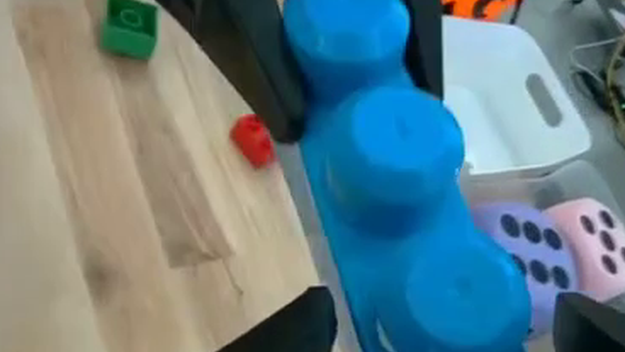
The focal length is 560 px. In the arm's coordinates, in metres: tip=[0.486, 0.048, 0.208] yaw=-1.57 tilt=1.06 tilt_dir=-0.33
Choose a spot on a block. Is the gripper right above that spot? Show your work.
Block: at (401, 201)
Going straight down, the gripper lands at: (446, 312)
Offset right in the picture ≈ -0.017 m
Offset up in the picture ≈ 0.014 m
Picture right, in the arm's axes = (cos(yaw), sin(yaw)) = (cos(-1.57), sin(-1.57)) = (0.001, -1.000)
Picture up, in the arm's axes = (-sin(yaw), cos(yaw)) = (1.000, 0.001)
Move = offset right × picture right + offset up × picture up = -0.017 × (0.001, -1.000) + 0.014 × (1.000, 0.001) = (0.014, 0.017) m
New position = tip + move = (0.486, 0.048) + (0.014, 0.017) = (0.500, 0.065) m
Length of the move = √(0.014² + 0.017²) = 0.022 m
Lined up (within 0.02 m)? 0.022 ≥ 0.02, so no
